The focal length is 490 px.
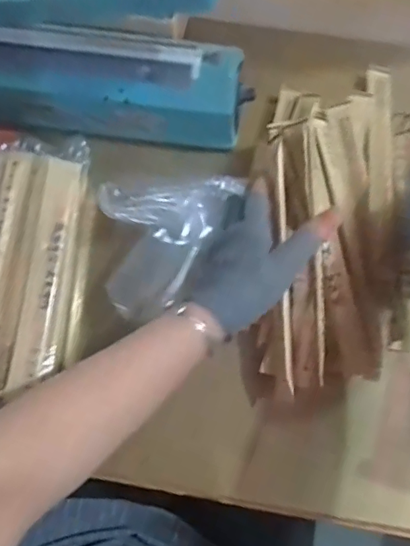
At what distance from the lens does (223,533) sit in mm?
497

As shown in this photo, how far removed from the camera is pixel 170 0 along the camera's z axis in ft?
1.256

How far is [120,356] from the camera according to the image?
1.163ft

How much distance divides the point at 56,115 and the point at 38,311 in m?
0.203

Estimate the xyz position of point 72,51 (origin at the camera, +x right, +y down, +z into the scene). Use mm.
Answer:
(-117, -196, 456)

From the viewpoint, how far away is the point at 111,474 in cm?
45.3

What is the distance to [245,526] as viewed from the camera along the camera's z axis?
1.635 ft

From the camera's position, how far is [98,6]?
40.3 cm

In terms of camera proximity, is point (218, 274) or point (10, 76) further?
point (10, 76)

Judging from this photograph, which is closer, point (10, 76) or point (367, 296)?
point (367, 296)

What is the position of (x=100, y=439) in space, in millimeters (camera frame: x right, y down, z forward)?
(-74, 117, 335)

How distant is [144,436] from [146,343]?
172 millimetres

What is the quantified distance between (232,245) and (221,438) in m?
0.200

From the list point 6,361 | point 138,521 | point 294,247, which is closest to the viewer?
point 294,247

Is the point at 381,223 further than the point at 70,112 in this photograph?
No

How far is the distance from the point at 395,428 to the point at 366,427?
2.7cm

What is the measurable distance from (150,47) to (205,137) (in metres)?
0.098

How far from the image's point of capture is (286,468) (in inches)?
18.38

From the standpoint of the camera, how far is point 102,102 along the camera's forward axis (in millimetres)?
480

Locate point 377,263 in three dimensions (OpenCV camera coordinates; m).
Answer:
(0.157, -0.007, 0.449)

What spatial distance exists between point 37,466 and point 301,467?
26.5 centimetres

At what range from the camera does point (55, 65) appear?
0.479 m

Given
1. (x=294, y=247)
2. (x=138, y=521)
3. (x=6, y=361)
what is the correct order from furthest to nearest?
1. (x=138, y=521)
2. (x=6, y=361)
3. (x=294, y=247)
